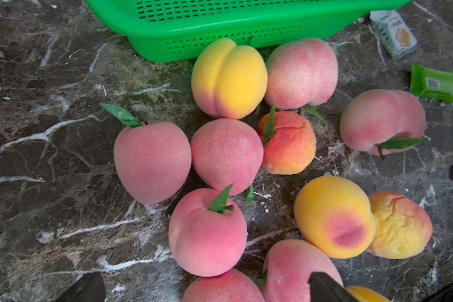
If this photo were mirrored horizontally, which would appear on the left, the leaf at pixel x=119, y=113 or the pink peach at pixel x=225, y=143? -> the pink peach
Is more or less of the leaf at pixel x=119, y=113 found on the photo's right half than on its left half? -> less
